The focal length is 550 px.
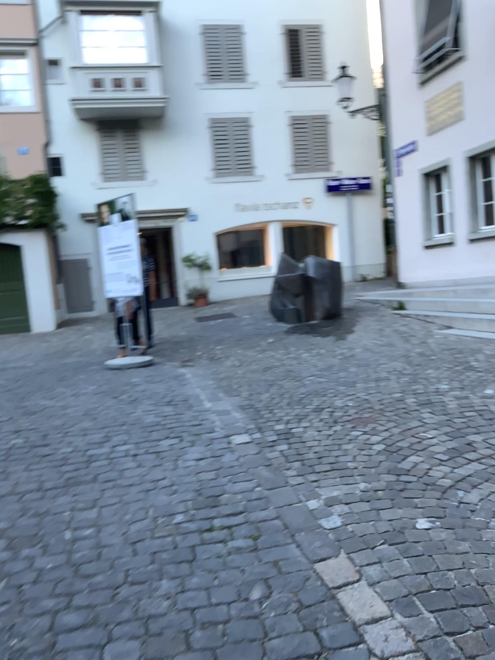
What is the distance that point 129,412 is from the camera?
16.1ft

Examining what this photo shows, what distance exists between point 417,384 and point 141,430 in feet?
7.69

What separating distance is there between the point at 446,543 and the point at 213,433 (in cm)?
214

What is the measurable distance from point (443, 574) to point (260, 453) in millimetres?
1658

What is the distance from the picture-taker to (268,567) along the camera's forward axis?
231cm

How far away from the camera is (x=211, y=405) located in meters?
4.97

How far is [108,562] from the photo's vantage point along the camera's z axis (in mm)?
2467

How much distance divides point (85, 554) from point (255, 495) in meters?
0.93

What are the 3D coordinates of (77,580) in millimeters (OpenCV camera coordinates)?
(-715, 1088, 2342)

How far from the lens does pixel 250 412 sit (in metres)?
4.60

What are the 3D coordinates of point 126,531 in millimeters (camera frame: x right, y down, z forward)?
(-595, 1033, 2746)

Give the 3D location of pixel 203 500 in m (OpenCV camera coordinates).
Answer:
(-0.23, 0.97, 3.02)

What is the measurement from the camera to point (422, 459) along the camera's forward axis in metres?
3.19

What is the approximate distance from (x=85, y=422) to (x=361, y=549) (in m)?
2.97

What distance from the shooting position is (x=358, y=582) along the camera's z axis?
2.13 m

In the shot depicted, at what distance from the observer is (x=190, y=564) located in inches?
94.0

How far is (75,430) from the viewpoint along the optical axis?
14.7ft
